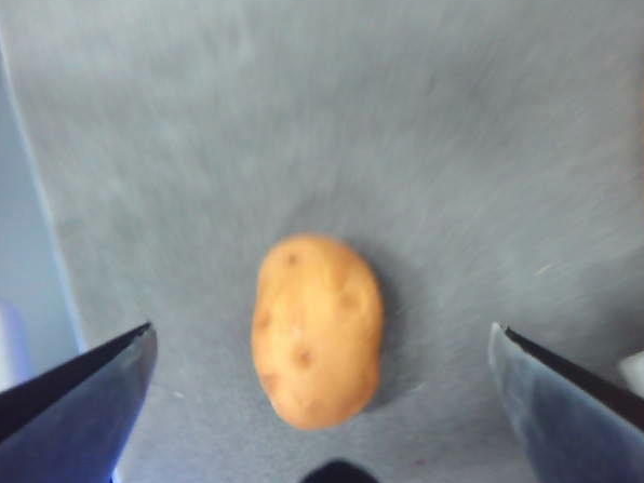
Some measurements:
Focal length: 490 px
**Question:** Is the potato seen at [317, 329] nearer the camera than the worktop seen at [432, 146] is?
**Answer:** Yes.

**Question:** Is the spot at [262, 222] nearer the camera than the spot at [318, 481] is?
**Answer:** No.

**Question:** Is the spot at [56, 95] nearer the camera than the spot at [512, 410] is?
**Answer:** No.

